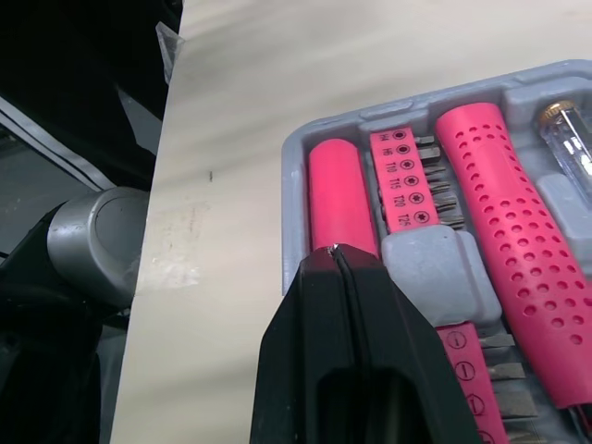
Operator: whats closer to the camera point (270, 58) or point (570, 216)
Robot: point (570, 216)
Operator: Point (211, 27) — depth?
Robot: 27.6 centimetres
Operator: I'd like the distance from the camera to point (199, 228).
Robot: 16.6 centimetres
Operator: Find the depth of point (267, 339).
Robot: 6.6 centimetres
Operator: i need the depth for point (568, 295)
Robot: 9.4 centimetres
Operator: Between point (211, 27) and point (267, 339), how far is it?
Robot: 27.7 centimetres
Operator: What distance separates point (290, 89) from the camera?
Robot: 20.6 centimetres
